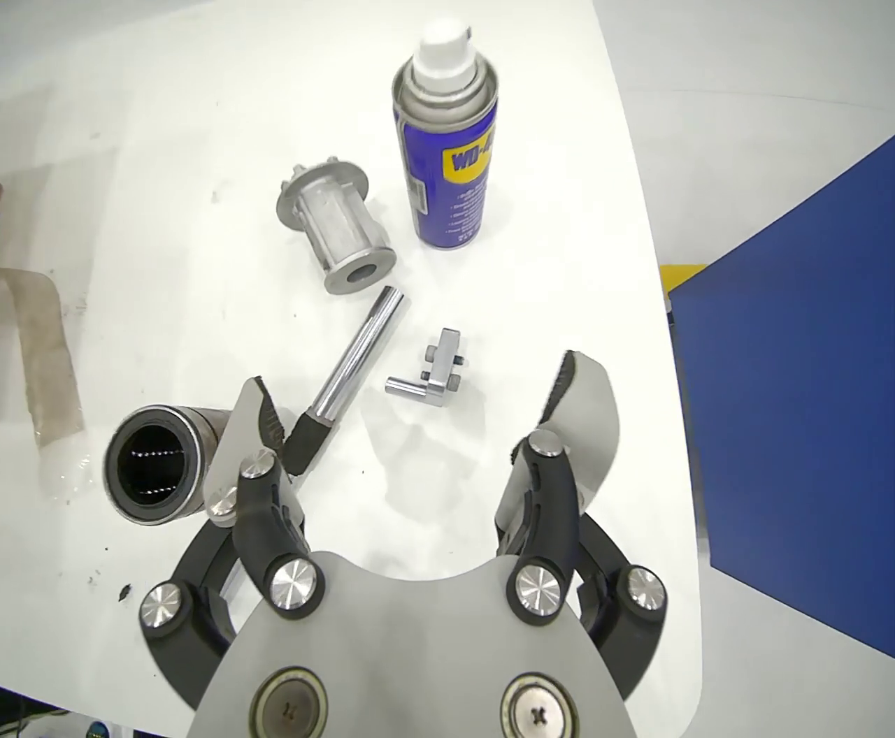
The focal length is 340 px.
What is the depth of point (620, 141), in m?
0.224
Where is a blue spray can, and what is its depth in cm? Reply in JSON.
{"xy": [445, 88], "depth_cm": 12.1}
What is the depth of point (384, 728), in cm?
4.3
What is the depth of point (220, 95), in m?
0.261
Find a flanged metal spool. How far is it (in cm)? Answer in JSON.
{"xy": [321, 200], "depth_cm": 17.6}
